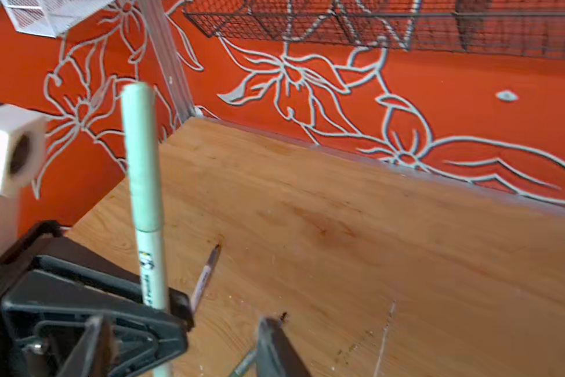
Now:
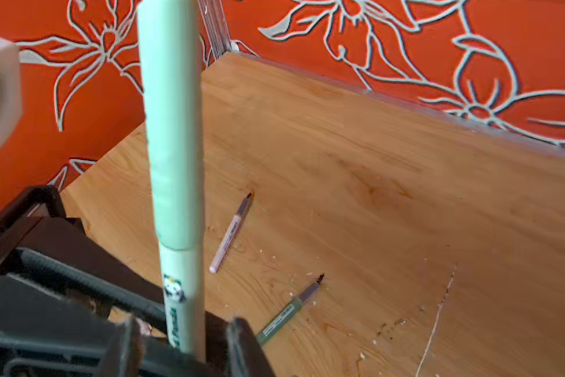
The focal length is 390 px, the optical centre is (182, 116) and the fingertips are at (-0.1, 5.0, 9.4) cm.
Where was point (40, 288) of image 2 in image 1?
[57, 277]
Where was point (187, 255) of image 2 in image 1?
[154, 236]
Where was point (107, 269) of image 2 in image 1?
[102, 266]
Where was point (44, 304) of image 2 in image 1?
[61, 286]
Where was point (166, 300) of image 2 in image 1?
[141, 271]
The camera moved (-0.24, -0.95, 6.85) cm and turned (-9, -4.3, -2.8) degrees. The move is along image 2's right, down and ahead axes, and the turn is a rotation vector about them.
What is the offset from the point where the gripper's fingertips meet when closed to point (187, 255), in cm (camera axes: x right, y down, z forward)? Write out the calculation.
Same point in image 1: (154, 236)
Lens distortion: small
With the camera's turn undone = (154, 236) rotated by (9, 4.3, 2.8) degrees = (180, 171)
Disparity in y = 171 - 255 = -84 px
Pixels from centre = 171 - 116 = 55 px
Depth = (focal length × move down - pixels from centre × move ahead) / disparity = (390 × (-0.95) - 55 × 6.85) / (-84) = (-370.5 - 376.75) / (-84) = -747.25 / (-84) = 8.9 cm
Right of the camera ≈ 0.1 cm
Down from the camera ≈ 3.0 cm
From the fingertips = (right, down, depth) - fingertips = (0.1, 3.0, 8.9) - (-0.1, 5.0, 9.4) = (0.2, -2.0, -0.5) cm
Would closing now pinch that exact spot? no
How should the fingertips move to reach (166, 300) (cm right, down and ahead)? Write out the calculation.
Same point in image 1: (141, 271)
Lens distortion: small
With the camera's turn undone = (141, 271) rotated by (9, 4.3, 2.8) degrees = (166, 202)
Disparity in y = 202 - 300 = -98 px
Pixels from centre = 202 - 116 = 86 px
Depth = (focal length × move down - pixels from centre × move ahead) / disparity = (390 × (-0.95) - 86 × 6.85) / (-98) = (-370.5 - 589.1) / (-98) = -959.6 / (-98) = 9.8 cm
Right of the camera ≈ -0.4 cm
Down from the camera ≈ 4.3 cm
From the fingertips = (right, down, depth) - fingertips = (-0.4, 4.3, 9.8) - (-0.1, 5.0, 9.4) = (-0.3, -0.7, 0.4) cm
Would closing now pinch that exact spot? maybe
